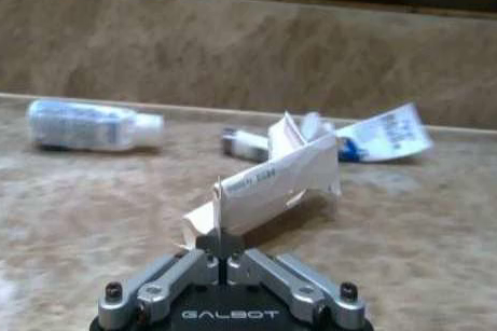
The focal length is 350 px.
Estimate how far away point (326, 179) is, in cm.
29.4
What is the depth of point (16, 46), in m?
0.500
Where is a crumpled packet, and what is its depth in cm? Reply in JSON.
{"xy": [274, 176], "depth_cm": 26.3}
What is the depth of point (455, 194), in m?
0.354
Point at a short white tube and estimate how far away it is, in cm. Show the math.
Location: (92, 125)
Edges: (29, 122), (162, 130)
Apparent size = √((162 − 29)² + (130 − 122)²) = 133 px
Actual size ≈ 13.6 cm
Depth = focal length × actual size ÷ apparent size = 350 × 13.6 ÷ 133 = 35.8 cm
